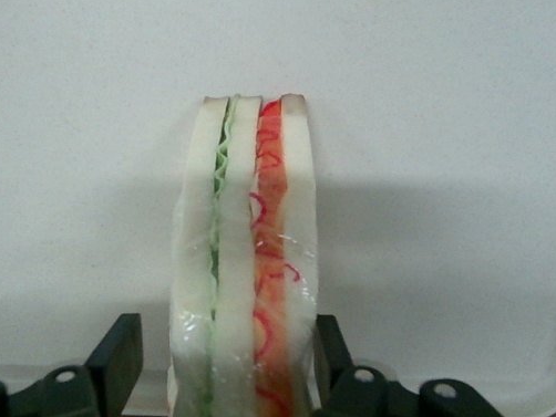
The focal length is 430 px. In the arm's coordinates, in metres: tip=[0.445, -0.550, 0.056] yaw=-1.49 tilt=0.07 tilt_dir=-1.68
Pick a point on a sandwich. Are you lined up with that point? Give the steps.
Sandwich: at (243, 256)
Going straight down, the gripper lands at: (230, 331)
Gap right in the image ~ 0.006 m
Gap up in the image ~ 0.034 m
Image right, in the arm's axes = (cos(yaw), sin(yaw)) = (cos(-1.49), sin(-1.49)) = (0.081, -0.997)
Image up, in the arm's axes = (-sin(yaw), cos(yaw)) = (0.997, 0.081)
Move = gap right * image right + gap up * image up = 0.006 * (0.081, -0.997) + 0.034 * (0.997, 0.081) = (0.034, -0.003) m
Goal = tip + move = (0.445, -0.550) + (0.034, -0.003) = (0.479, -0.553) m
Length of the move = sqrt(0.034**2 + (-0.003)**2) = 0.034 m
Lined up (within 0.02 m)? 0.034 >= 0.02, so no
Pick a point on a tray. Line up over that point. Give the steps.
Tray: at (436, 89)
Going straight down, the gripper lands at: (230, 331)
Gap right in the image ~ 0.098 m
Gap up in the image ~ 0.092 m
Image right, in the arm's axes = (cos(yaw), sin(yaw)) = (cos(-1.49), sin(-1.49)) = (0.081, -0.997)
Image up, in the arm's axes = (-sin(yaw), cos(yaw)) = (0.997, 0.081)
Move = gap right * image right + gap up * image up = 0.098 * (0.081, -0.997) + 0.092 * (0.997, 0.081) = (0.100, -0.090) m
Goal = tip + move = (0.445, -0.550) + (0.100, -0.090) = (0.545, -0.640) m
Length of the move = sqrt(0.100**2 + (-0.090)**2) = 0.135 m
Lined up already (within 0.02 m)? 0.135 >= 0.02, so no
